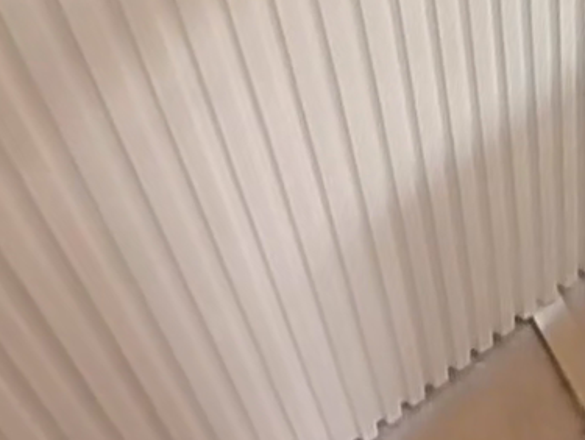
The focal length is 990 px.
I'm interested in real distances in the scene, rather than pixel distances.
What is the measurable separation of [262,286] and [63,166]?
337 millimetres

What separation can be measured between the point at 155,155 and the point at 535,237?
0.722 metres

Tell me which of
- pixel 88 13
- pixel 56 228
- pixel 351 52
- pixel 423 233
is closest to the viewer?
pixel 88 13

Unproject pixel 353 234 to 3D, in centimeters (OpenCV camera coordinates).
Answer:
(7.4, 1.8, 120.9)

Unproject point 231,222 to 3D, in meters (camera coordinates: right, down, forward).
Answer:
(-0.065, 0.002, 1.074)

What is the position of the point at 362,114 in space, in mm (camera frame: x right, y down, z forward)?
(78, -117, 1100)

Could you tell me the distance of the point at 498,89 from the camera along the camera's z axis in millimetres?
1230

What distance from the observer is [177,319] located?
1112 millimetres

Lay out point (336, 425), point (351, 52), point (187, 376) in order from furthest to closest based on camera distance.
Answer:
1. point (336, 425)
2. point (187, 376)
3. point (351, 52)

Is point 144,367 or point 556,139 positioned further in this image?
point 556,139

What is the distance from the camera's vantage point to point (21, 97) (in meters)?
0.838

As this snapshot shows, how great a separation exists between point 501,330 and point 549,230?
0.619ft

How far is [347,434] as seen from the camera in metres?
1.477

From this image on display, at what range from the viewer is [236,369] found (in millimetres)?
1221

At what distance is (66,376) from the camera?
3.474ft

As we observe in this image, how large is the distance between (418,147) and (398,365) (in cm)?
38.8

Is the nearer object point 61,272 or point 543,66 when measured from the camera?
point 61,272

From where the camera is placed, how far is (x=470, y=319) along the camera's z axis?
4.925 feet

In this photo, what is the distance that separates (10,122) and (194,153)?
0.199 m

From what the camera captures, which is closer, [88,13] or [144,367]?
[88,13]

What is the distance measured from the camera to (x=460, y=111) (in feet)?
3.965

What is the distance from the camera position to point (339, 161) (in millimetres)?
1116

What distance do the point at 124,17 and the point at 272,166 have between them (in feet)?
0.871
